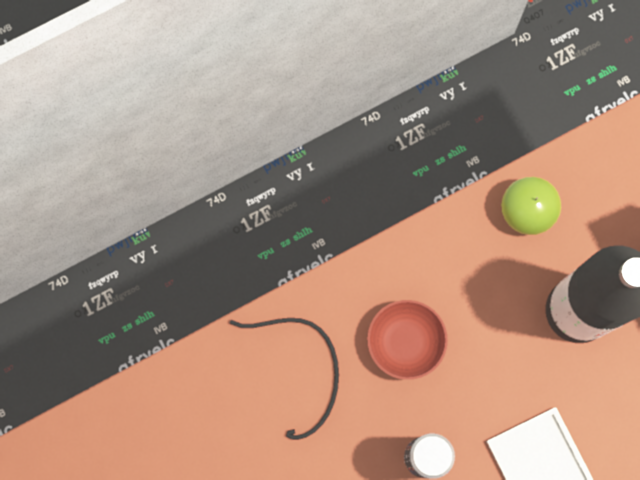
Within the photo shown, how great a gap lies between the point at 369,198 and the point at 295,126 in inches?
9.25

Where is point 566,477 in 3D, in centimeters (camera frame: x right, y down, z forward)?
(31.8, 30.6, 155.8)

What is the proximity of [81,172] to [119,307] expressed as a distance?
52.7cm

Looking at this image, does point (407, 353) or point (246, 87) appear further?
point (246, 87)

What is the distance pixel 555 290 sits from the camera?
61.11 inches

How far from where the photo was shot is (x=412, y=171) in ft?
8.02

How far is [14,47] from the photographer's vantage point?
1.44 metres

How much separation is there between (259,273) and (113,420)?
85.8 centimetres

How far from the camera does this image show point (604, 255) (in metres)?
1.36

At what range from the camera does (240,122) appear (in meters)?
2.11

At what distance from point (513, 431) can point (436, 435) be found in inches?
6.43

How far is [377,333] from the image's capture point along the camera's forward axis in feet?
5.20

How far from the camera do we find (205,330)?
160.2 cm

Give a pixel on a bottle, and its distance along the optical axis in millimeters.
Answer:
(596, 296), 1355 millimeters

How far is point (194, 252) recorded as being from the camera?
241.8 cm

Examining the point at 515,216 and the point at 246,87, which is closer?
the point at 515,216

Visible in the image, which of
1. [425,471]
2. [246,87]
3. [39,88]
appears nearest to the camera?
[425,471]

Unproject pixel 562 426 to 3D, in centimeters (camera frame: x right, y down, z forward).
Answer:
(31.4, 24.1, 156.2)
